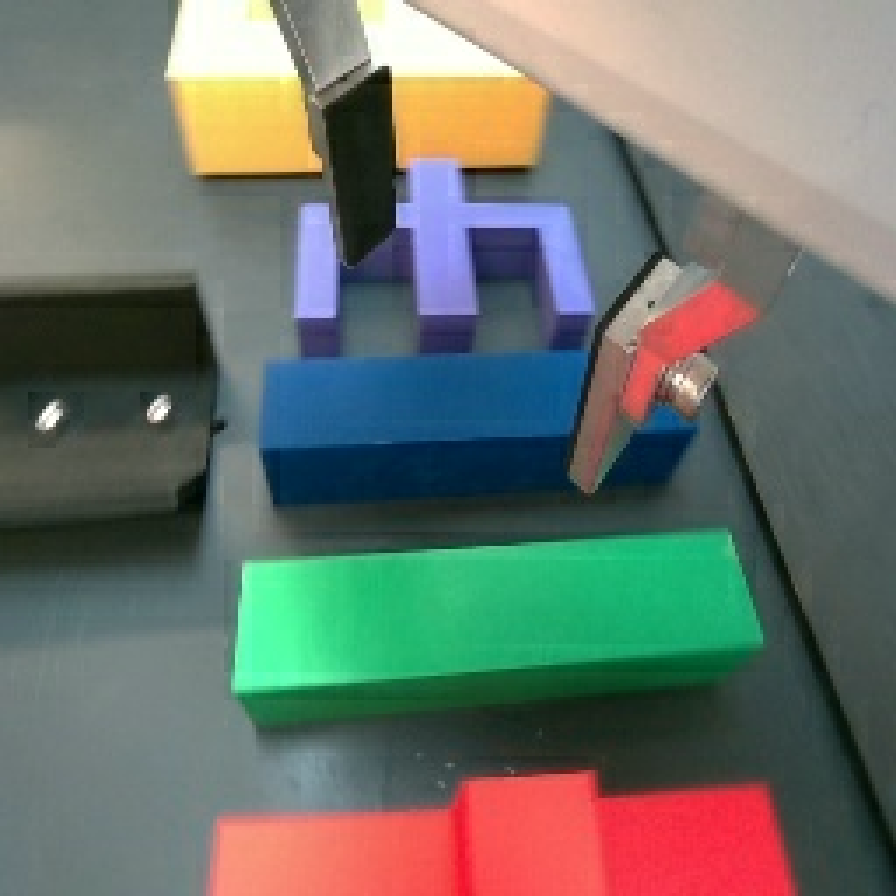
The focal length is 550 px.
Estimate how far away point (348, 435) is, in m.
0.24
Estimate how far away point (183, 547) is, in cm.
24.8
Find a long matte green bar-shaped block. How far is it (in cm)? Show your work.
Pixel: (320, 638)
Edges: (236, 645), (749, 608)
Size in pixels = √((749 − 236)² + (645 − 608)²) = 514 px
Actual size ≈ 19.7 cm
Depth = focal length × actual size ÷ size in pixels = 550 × 19.7 ÷ 514 = 21.1 cm
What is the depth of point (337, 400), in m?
0.24
